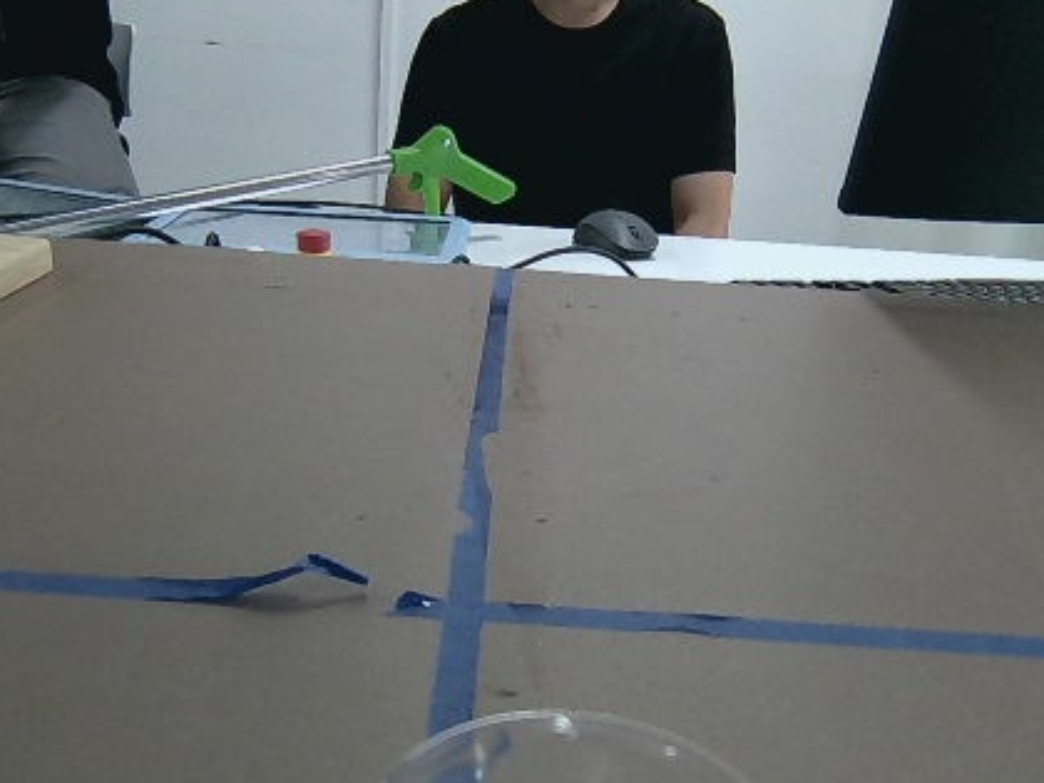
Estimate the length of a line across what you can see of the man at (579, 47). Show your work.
Real size ≈ 44.0 cm
Edges: (420, 38), (730, 57)
Apparent size = √((730 - 420)² + (57 - 38)²) = 311 px
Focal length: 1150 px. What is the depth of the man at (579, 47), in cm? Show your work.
Depth = focal length × real size / apparent size = 1150 × 44.0 / 311 = 162.7 cm
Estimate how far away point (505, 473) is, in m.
0.39
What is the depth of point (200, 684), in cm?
26.3
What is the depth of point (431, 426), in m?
0.43
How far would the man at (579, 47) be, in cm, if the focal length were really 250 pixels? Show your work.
Depth = focal length × real size / apparent size = 250 × 44.0 / 311 = 35.4 cm
